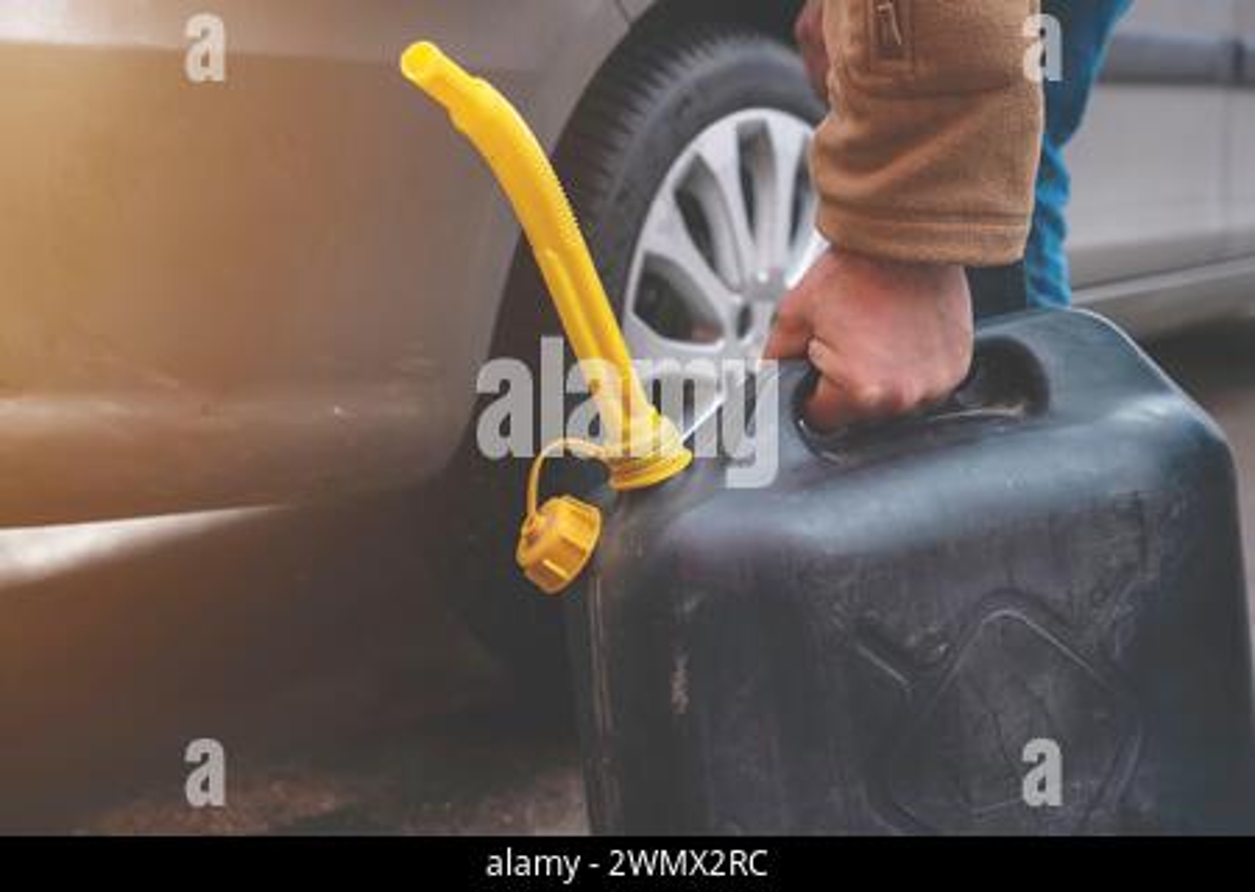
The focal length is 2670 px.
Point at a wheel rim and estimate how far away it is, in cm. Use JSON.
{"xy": [720, 257], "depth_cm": 240.8}
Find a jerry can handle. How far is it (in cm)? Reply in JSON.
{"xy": [969, 405], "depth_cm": 155.8}
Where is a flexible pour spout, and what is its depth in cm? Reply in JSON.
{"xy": [575, 310], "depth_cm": 146.3}
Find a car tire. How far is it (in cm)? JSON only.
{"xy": [612, 224], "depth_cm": 218.0}
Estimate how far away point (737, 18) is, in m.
2.40
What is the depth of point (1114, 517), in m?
1.51
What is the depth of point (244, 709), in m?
2.48
